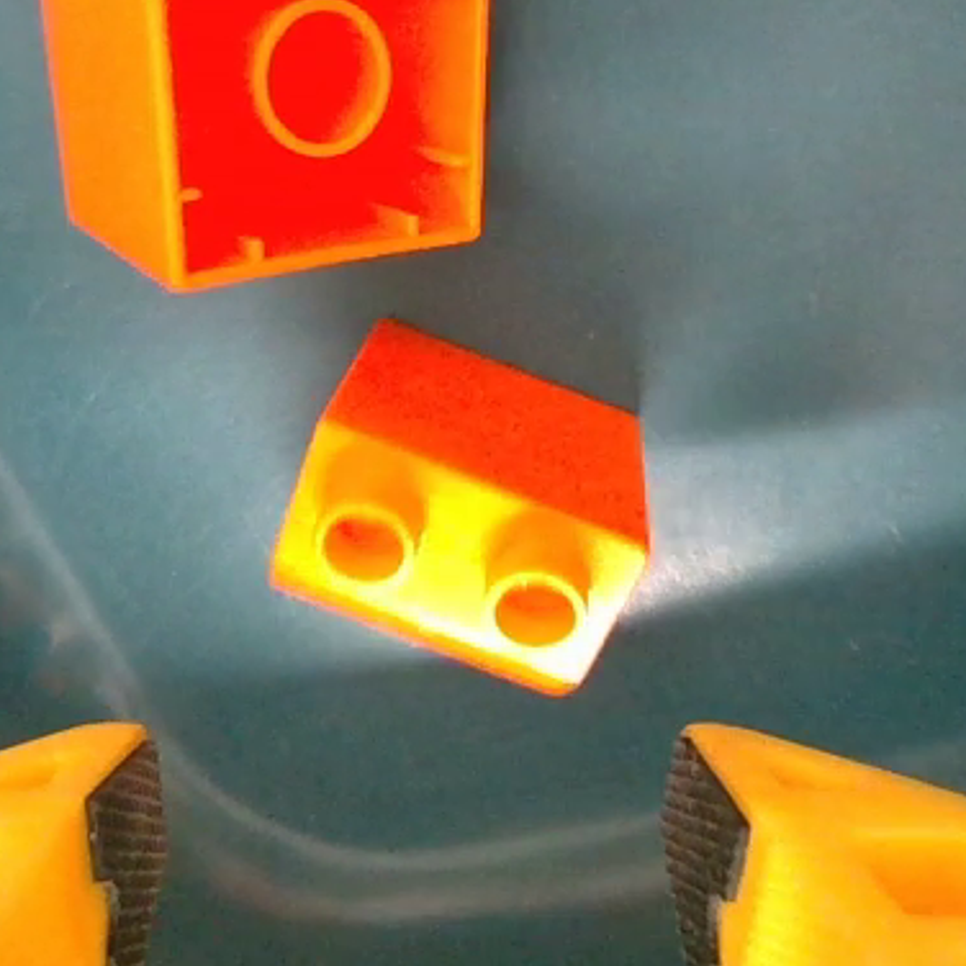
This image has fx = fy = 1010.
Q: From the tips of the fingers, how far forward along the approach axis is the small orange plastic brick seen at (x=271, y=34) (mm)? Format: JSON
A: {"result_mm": 18}
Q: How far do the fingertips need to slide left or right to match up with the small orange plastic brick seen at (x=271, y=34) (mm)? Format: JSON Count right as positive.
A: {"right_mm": -12}
